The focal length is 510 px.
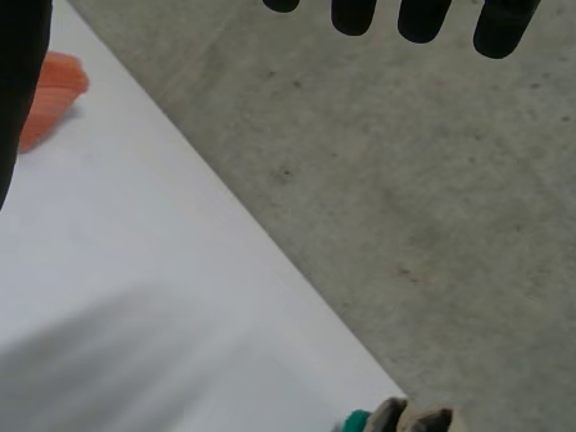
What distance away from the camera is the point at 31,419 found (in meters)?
0.241

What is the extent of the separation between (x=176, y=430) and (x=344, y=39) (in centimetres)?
51.2

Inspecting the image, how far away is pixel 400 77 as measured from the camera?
63.7 cm

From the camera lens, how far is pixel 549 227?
2.018 feet

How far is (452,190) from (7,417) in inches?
21.36

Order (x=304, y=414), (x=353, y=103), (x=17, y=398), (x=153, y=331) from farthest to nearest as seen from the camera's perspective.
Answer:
(x=353, y=103), (x=304, y=414), (x=153, y=331), (x=17, y=398)

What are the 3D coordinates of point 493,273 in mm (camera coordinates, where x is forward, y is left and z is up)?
(638, -253, -71)

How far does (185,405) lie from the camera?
1.090ft

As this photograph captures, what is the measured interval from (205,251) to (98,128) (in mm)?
170

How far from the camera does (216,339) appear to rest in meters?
0.415

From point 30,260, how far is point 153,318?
0.098 metres

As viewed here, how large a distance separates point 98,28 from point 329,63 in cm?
35.5

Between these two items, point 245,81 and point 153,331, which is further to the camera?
point 245,81

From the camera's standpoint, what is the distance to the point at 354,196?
2.198 ft

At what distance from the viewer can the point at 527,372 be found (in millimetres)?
641

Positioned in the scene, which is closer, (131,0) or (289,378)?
(289,378)

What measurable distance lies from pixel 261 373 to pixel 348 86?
0.388m

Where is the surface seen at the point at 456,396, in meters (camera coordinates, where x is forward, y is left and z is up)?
(0.667, -0.217, -0.235)

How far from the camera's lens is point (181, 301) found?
413 millimetres

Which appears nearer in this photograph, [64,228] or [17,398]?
[17,398]

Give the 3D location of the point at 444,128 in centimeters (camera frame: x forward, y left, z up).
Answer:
(63.1, -19.2, 10.7)

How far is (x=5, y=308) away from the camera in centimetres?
27.3

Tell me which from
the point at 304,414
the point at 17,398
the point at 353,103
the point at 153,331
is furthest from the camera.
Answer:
the point at 353,103
